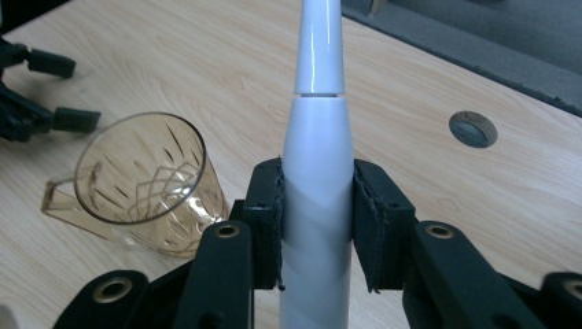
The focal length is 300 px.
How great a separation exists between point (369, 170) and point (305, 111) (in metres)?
0.028

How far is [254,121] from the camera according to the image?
0.320 m

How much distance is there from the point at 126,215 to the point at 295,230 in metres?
0.172

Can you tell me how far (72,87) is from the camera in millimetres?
346

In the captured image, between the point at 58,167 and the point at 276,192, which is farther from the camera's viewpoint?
the point at 58,167

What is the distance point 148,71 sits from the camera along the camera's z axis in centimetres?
35.7

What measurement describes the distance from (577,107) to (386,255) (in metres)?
1.491

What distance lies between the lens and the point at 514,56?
4.090 feet

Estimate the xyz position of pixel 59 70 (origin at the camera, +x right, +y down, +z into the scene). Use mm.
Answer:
(-265, -108, 340)

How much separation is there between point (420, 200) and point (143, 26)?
0.408 m

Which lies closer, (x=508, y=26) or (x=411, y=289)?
(x=411, y=289)

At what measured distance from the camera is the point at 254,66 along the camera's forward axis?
36.2 centimetres

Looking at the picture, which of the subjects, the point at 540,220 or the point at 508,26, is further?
the point at 508,26

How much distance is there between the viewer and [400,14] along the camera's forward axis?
1390mm

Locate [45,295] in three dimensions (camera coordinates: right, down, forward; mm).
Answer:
(-190, 102, 230)

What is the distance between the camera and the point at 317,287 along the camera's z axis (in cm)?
9.3

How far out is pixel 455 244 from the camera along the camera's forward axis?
0.064m

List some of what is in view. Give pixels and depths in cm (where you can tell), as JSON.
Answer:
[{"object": "amber glass mug", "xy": [147, 185]}, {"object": "white electric toothbrush", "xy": [316, 170], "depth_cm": 8.8}, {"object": "small round dark disc", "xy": [474, 128], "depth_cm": 32.0}]
